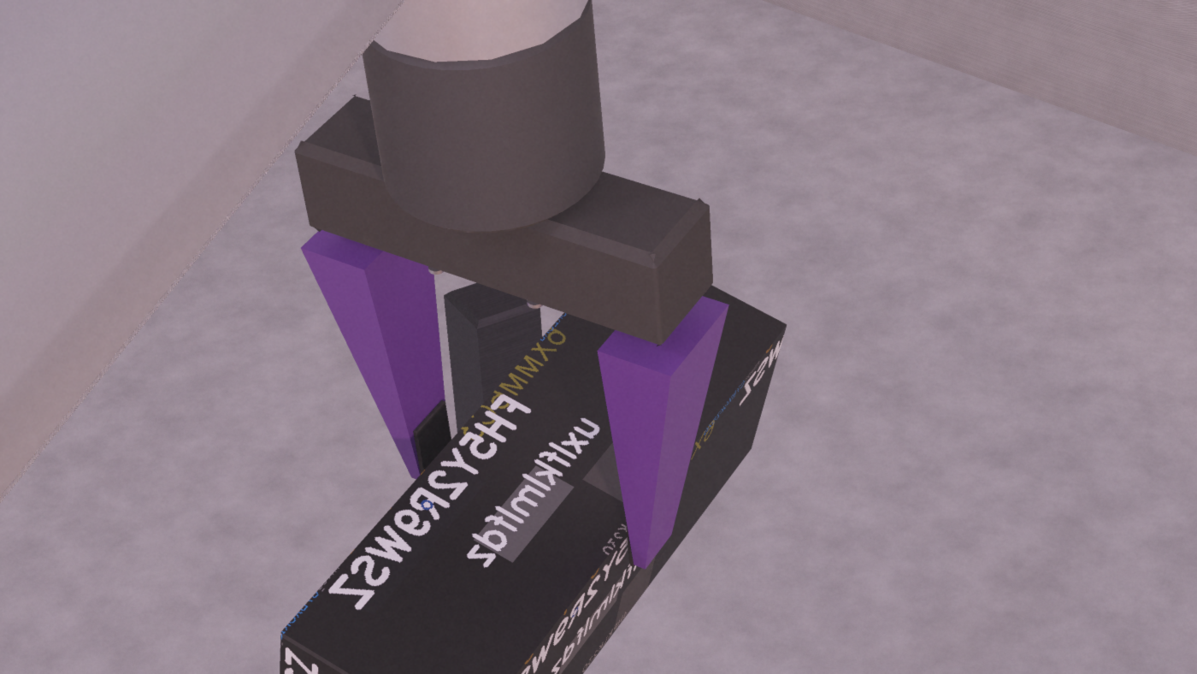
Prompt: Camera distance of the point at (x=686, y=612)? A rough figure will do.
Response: 8 feet

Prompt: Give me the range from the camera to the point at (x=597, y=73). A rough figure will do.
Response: 2 feet

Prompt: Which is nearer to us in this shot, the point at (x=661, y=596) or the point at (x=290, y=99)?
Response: the point at (x=290, y=99)

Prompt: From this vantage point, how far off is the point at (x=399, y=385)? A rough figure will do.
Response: 2 feet

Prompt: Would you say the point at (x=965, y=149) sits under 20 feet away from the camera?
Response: yes

